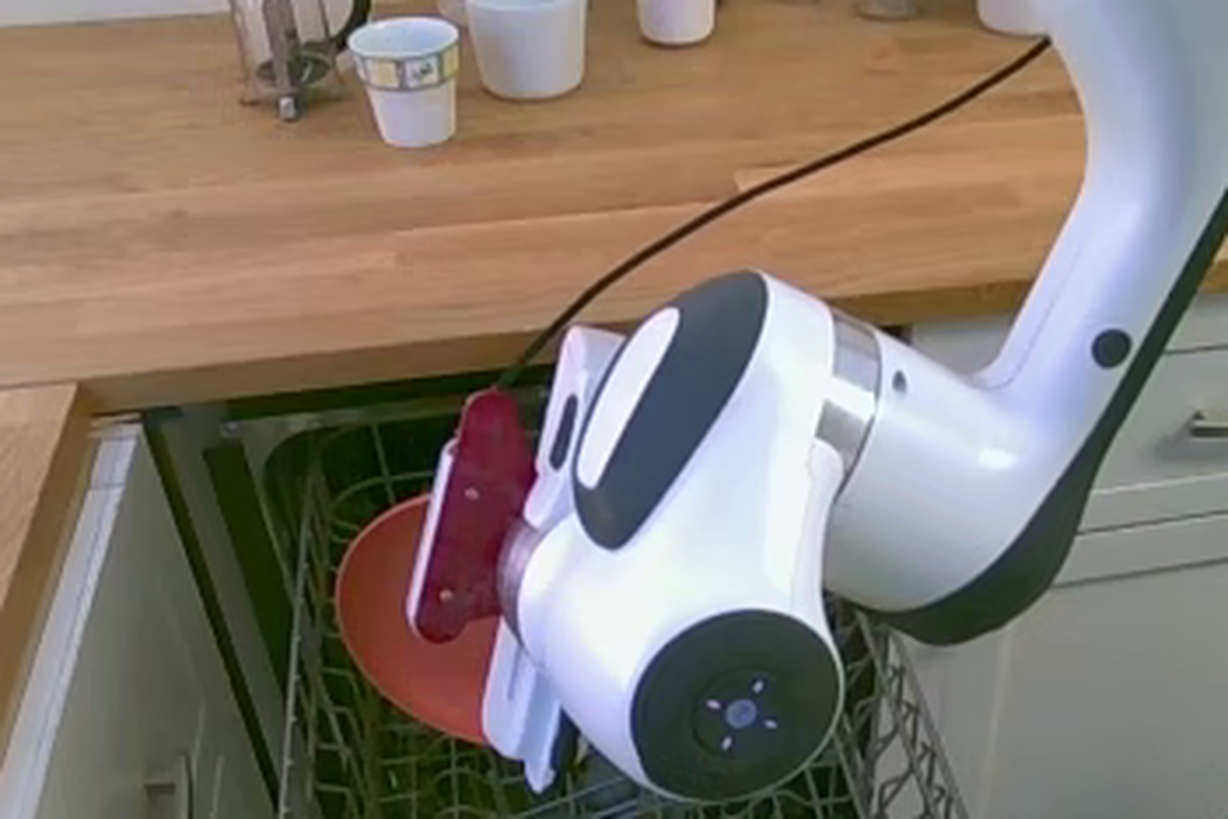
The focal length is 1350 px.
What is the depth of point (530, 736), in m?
0.585
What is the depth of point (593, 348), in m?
0.586
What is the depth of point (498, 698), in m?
0.614
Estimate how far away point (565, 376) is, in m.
0.616
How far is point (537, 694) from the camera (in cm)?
58.3
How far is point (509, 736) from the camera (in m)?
0.588
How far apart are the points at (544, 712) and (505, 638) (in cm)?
5.1
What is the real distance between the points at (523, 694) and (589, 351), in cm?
15.1
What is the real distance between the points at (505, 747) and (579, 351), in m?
0.176
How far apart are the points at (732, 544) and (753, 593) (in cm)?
1.8
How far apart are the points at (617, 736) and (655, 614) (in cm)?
4.3
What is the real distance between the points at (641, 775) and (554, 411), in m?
0.232
